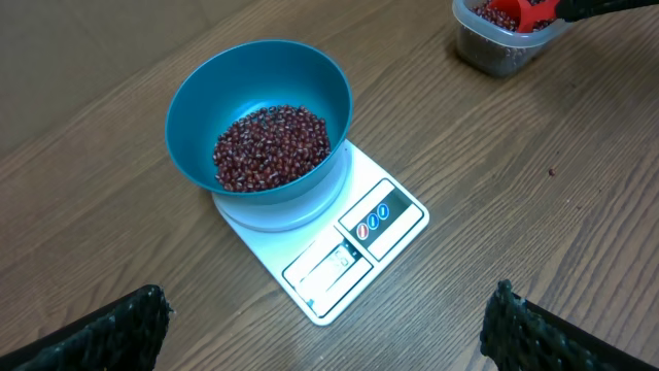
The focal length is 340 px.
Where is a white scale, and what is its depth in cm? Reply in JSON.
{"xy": [325, 238], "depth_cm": 32.1}
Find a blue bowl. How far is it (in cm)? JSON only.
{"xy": [271, 72], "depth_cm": 35.4}
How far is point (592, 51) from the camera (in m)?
0.420
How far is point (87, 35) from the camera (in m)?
0.415
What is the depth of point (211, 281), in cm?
33.4
